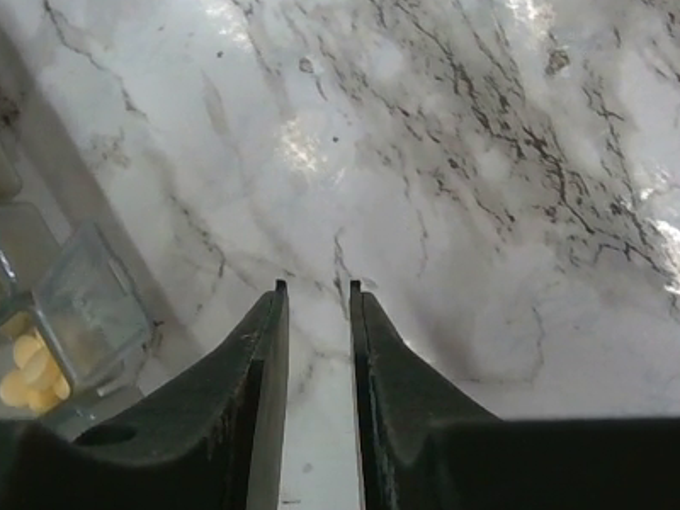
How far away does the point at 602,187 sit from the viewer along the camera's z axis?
17.5cm

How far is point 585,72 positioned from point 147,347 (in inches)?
6.30

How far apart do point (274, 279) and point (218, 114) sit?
2.10 inches

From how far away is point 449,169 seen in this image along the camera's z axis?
186mm

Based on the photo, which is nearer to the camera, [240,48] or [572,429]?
[572,429]

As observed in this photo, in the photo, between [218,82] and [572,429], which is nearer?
[572,429]

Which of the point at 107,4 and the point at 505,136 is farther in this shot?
the point at 107,4

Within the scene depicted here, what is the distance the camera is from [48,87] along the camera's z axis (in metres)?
0.218

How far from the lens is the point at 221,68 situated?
20.0cm

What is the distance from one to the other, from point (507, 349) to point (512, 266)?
2.4 centimetres

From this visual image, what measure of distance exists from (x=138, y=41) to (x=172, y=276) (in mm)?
75

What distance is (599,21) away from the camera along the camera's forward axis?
0.551 feet

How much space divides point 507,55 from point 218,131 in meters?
0.088

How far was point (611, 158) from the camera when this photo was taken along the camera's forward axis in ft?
0.568

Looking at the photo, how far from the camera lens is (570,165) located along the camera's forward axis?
17.6 cm

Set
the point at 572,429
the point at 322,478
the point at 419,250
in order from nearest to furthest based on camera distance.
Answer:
1. the point at 572,429
2. the point at 419,250
3. the point at 322,478

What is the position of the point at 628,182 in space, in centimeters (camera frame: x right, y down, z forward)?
(7.6, -1.9, 17.3)

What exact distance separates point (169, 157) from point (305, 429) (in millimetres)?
96

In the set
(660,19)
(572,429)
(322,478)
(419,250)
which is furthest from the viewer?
(322,478)

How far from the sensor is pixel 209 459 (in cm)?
6.7

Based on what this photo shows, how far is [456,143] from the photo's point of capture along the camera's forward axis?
184 millimetres

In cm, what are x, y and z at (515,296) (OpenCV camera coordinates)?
(4.9, 1.1, 18.7)

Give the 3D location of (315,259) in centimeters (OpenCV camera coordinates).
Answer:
(-0.7, 0.1, 20.2)
